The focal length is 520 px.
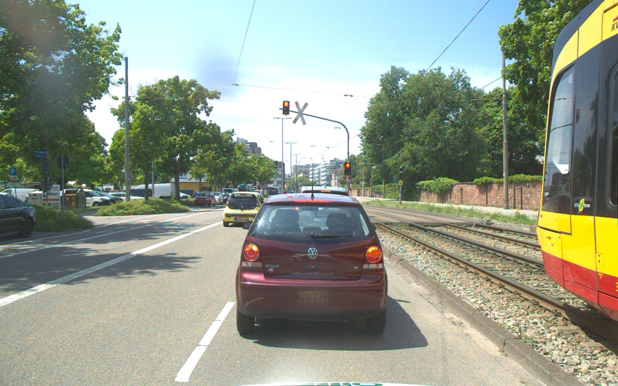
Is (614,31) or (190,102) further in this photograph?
(190,102)

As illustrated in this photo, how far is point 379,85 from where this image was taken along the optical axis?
75375mm

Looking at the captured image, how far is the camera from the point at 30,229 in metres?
18.3

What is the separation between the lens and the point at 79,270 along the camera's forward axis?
963 centimetres

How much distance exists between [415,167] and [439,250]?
56609mm

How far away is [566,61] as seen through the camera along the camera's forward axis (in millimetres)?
5848

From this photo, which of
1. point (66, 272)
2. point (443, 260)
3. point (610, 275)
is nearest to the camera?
point (610, 275)

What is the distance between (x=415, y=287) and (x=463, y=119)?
64791mm

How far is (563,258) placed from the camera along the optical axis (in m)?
5.76

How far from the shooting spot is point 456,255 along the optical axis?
42.8 feet

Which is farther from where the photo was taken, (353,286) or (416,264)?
(416,264)

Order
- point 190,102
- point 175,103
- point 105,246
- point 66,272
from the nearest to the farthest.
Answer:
1. point 66,272
2. point 105,246
3. point 175,103
4. point 190,102

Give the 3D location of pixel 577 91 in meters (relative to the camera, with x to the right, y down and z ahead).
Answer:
(2.76, -0.98, 5.44)

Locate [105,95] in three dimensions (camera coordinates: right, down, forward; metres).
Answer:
(-10.51, -4.51, 26.15)

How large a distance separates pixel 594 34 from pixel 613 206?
1678 millimetres

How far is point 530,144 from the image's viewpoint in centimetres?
719

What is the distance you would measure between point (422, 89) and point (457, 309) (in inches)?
2586

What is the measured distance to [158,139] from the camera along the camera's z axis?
4092cm

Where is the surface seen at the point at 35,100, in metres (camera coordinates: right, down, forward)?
(-11.99, -3.68, 22.38)

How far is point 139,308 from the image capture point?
6.68 metres

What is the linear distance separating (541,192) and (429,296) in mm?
2344

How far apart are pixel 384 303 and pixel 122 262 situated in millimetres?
7186

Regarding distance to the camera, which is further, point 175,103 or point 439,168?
point 439,168
